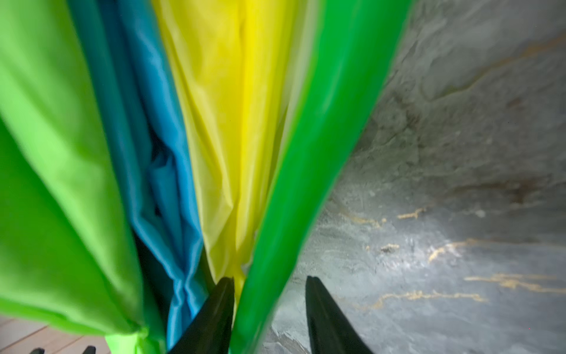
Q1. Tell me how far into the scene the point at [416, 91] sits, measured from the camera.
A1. 10.0 cm.

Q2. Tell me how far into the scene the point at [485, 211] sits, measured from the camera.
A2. 9.2 cm.

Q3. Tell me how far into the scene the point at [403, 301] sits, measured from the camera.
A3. 13.0 cm.

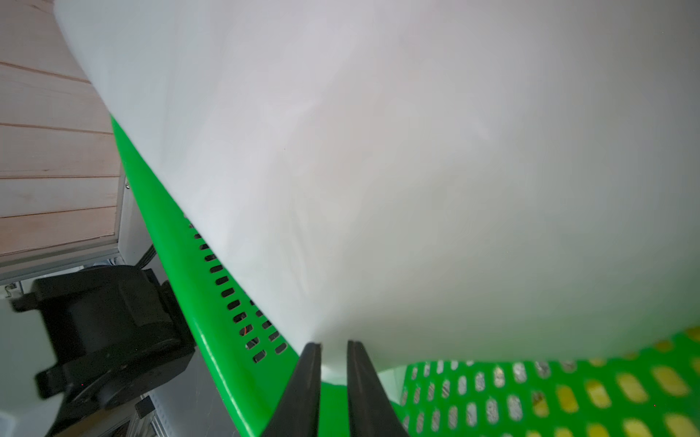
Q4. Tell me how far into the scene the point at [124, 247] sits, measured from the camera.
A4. 45.9 cm.

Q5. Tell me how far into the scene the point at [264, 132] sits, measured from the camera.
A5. 9.0 cm.

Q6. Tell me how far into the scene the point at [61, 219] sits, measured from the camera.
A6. 39.1 cm.

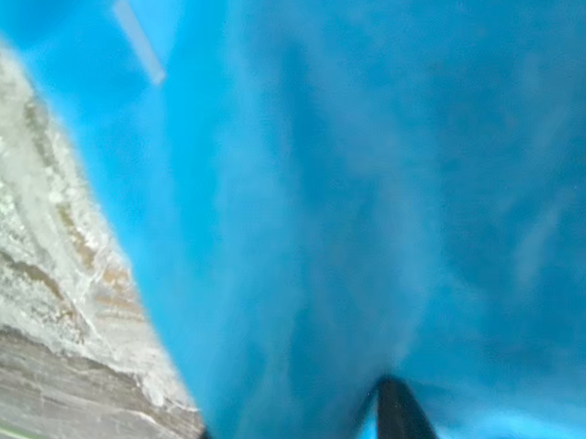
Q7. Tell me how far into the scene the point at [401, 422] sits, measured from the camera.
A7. 8.9 cm.

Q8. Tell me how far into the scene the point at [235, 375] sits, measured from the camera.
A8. 10.4 cm.

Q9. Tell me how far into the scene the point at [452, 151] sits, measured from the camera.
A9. 8.6 cm.

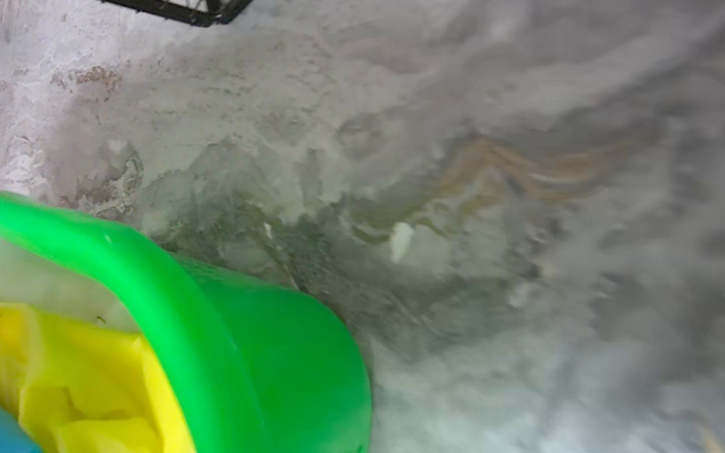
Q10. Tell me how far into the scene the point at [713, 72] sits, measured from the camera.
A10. 11.6 cm.

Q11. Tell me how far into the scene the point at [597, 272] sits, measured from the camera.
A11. 12.8 cm.

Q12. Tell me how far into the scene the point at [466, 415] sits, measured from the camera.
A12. 14.8 cm.

